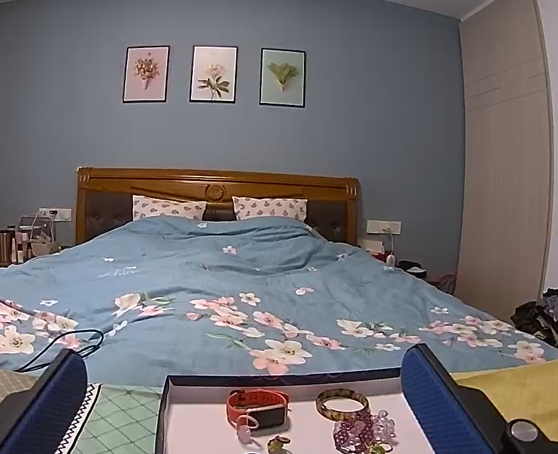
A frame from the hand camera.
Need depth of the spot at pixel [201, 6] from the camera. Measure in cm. 239.4
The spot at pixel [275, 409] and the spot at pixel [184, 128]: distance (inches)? 91.4
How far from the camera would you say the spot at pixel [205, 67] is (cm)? 243.7
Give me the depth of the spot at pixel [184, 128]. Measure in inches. 96.7
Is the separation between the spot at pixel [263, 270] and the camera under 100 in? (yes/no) yes
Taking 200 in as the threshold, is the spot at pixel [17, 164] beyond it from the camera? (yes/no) no
